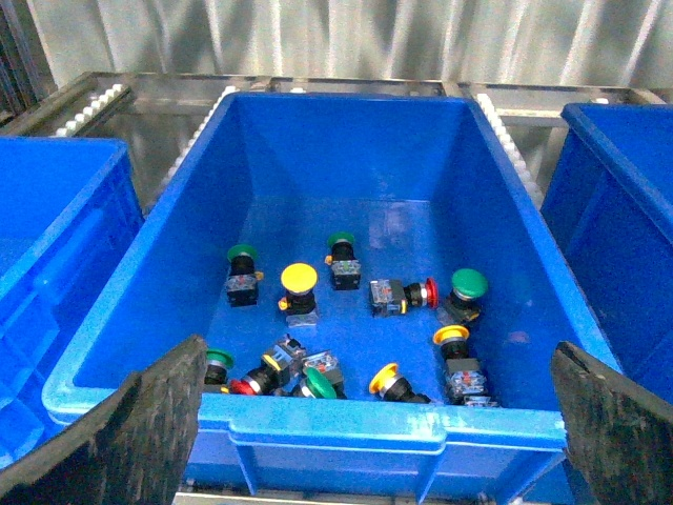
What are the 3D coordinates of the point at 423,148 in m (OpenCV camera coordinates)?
(0.133, -0.167, 0.640)

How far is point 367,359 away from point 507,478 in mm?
185

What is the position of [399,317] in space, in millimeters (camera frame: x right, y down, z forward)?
(76, 71, 505)

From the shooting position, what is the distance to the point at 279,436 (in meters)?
0.230

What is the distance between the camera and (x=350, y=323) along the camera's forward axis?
19.57 inches

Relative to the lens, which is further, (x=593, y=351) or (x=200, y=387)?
(x=593, y=351)

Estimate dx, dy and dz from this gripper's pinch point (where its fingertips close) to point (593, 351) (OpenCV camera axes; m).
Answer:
(0.155, 0.038, 0.163)

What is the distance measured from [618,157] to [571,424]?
0.480m

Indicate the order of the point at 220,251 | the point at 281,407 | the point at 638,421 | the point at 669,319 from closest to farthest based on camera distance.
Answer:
the point at 638,421 → the point at 281,407 → the point at 669,319 → the point at 220,251

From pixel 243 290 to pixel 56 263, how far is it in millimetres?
199

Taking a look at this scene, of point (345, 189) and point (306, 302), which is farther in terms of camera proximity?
point (345, 189)

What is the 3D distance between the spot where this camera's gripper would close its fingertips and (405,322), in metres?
0.408

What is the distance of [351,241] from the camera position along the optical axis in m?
0.583

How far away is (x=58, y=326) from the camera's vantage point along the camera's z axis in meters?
0.350

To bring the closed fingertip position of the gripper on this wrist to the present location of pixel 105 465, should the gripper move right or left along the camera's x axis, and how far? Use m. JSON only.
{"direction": "left", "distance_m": 0.045}

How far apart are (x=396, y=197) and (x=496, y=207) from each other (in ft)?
0.859

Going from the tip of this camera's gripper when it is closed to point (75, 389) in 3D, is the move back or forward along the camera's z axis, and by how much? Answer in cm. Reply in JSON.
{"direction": "forward", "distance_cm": 14.0}

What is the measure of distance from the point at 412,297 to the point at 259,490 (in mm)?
269

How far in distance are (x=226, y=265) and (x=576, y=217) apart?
47.2cm

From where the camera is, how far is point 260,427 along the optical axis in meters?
0.232

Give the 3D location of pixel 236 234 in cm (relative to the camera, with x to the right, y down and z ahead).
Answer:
(-14.2, -3.5, 59.8)

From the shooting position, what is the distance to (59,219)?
364 mm

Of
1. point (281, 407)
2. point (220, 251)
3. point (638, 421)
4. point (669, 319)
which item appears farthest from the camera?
point (220, 251)

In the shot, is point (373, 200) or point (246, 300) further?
point (373, 200)

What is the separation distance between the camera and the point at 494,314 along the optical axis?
42.7 centimetres

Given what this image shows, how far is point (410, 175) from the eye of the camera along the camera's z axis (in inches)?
26.32

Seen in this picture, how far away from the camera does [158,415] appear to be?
0.254 feet
